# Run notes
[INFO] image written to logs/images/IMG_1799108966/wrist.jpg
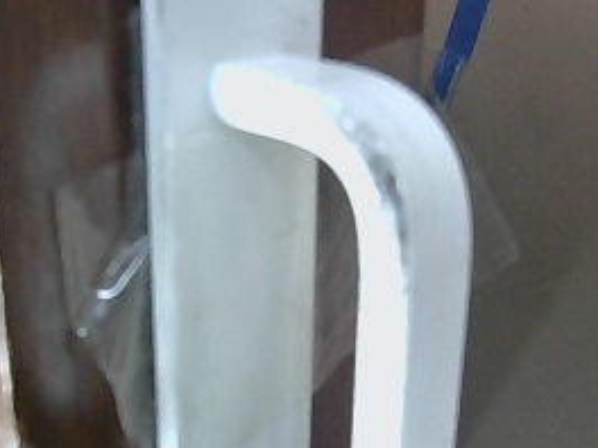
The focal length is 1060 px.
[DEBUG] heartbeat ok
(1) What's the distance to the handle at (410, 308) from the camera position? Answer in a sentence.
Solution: I'd say 114 millimetres.
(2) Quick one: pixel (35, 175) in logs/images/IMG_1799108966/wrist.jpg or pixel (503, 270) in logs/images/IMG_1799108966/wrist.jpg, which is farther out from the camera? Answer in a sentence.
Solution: My answer is pixel (503, 270) in logs/images/IMG_1799108966/wrist.jpg.
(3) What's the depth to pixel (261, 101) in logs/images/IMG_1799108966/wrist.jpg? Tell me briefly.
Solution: Maybe 121 millimetres.
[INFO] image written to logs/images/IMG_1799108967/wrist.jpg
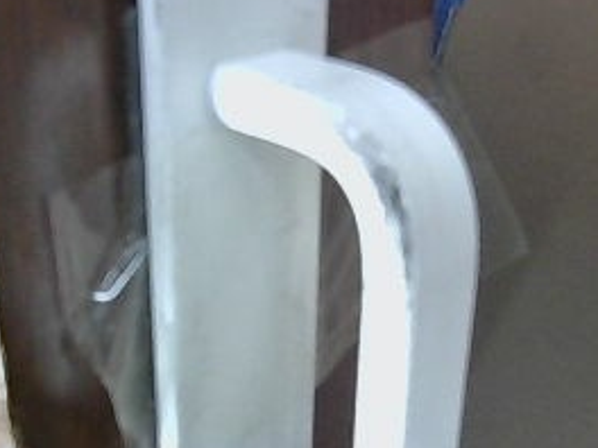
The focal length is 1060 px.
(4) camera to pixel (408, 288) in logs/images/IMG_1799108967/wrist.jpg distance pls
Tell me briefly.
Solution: Depth: 111 millimetres.
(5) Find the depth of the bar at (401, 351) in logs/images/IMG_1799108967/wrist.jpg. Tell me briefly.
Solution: 114 millimetres.
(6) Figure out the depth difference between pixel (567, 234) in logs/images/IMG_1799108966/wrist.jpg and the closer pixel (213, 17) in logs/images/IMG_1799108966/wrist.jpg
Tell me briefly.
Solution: Around 174 millimetres deeper.
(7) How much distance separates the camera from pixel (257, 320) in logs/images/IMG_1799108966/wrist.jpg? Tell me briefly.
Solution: About 138 millimetres from the camera.
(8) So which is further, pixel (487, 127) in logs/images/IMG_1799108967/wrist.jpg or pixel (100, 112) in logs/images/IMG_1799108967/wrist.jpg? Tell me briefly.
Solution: Pixel (487, 127) in logs/images/IMG_1799108967/wrist.jpg, by depth.
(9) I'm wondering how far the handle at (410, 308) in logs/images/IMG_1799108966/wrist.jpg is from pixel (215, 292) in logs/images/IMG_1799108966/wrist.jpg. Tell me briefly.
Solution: About 29 millimetres apart.
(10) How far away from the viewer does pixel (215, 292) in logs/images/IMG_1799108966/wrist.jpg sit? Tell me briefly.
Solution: Estimated at 133 millimetres.
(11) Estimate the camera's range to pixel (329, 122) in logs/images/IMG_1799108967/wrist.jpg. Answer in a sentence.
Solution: That's 112 millimetres.
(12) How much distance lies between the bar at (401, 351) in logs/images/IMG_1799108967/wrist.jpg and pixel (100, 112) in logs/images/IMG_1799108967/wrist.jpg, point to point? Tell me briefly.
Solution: Around 42 millimetres.
